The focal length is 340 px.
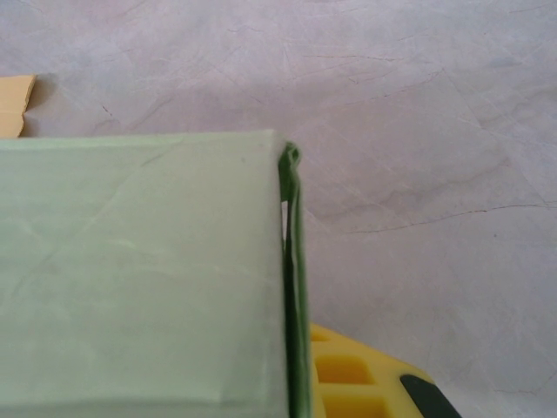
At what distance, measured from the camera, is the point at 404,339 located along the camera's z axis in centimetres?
14.6

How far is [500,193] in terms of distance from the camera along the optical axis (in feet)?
0.490

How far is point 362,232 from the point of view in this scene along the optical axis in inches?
6.57

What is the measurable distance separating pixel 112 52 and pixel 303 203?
0.241 meters

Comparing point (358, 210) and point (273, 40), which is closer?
point (358, 210)

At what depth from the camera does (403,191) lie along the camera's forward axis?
0.166 metres

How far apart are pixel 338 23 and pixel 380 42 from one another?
0.034m

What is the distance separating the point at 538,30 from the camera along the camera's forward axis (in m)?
0.166

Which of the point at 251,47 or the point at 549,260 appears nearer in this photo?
the point at 549,260

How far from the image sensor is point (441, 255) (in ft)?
0.494

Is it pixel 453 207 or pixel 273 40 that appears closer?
pixel 453 207

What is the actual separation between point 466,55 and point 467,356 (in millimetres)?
146

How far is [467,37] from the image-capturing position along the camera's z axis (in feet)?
0.586

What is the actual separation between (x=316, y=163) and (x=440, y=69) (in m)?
0.081

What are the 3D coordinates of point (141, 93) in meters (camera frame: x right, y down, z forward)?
(-0.105, -0.092, 0.268)

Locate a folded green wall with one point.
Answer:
(294, 287)

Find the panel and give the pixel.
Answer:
(139, 270)

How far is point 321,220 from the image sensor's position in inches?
6.97

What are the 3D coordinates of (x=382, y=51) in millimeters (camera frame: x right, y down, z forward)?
(62, -91, 196)
